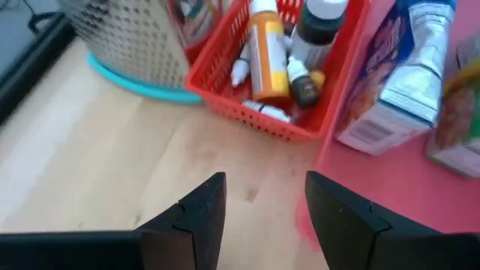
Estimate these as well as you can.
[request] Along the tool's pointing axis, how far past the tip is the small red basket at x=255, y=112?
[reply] That'd be 8.1 cm.
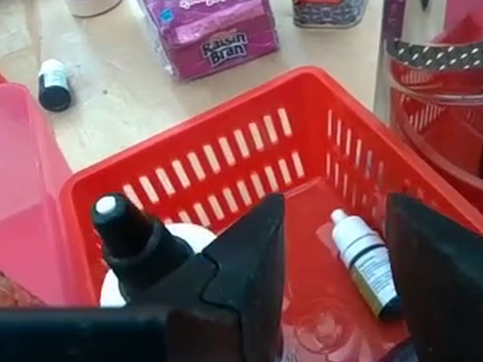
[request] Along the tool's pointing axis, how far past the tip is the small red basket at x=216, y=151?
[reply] That'd be 8.1 cm.
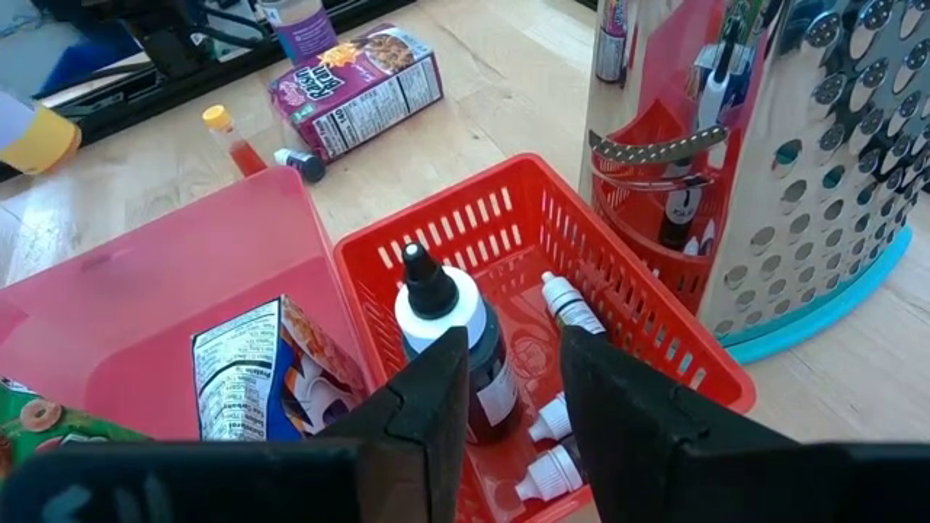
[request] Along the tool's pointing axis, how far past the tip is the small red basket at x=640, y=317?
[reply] That'd be 7.1 cm.
